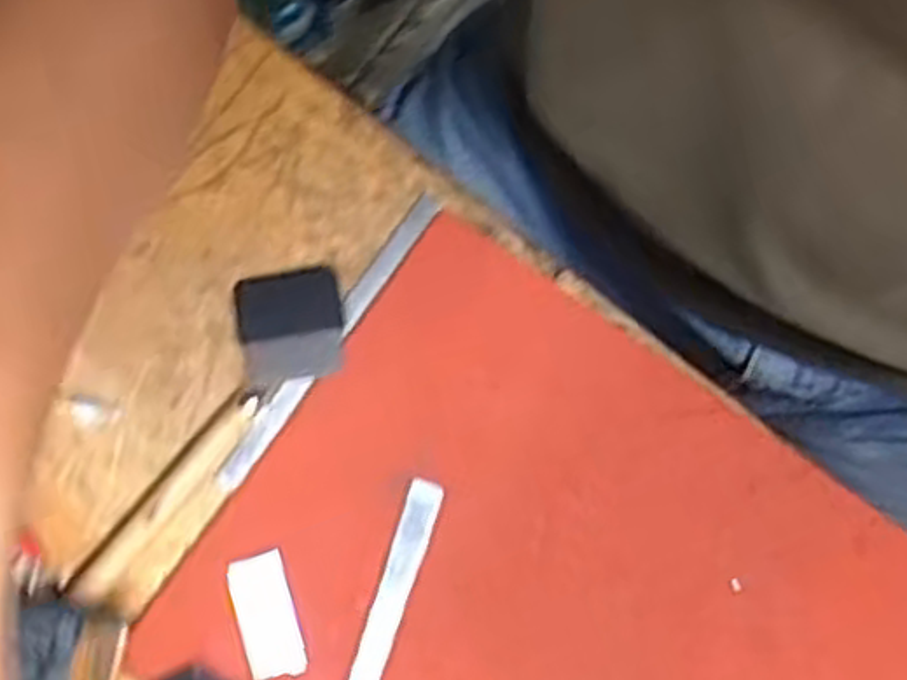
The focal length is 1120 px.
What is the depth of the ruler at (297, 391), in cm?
41.6
